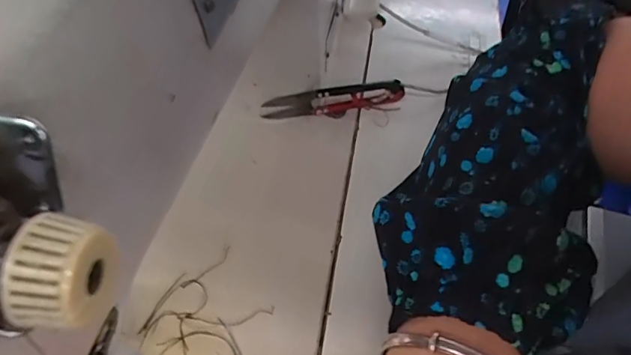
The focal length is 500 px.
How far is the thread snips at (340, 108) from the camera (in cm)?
37.0
